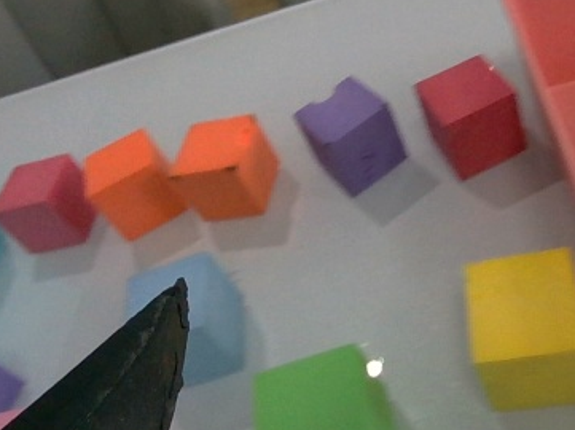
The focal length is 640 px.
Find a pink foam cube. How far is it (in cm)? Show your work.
Position in the image: (42, 207)
Opposite edges: (26, 165), (56, 249)
Apparent span = √((56 - 26)² + (249 - 165)²) = 89 px
True span ≈ 8.2 cm
Depth = focal length × true span / apparent span = 640 × 8.2 / 89 = 59.0 cm
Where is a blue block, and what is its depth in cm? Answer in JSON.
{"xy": [215, 352], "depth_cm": 41.4}
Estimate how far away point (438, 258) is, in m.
0.454
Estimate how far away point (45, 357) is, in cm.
49.7
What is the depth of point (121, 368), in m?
0.079
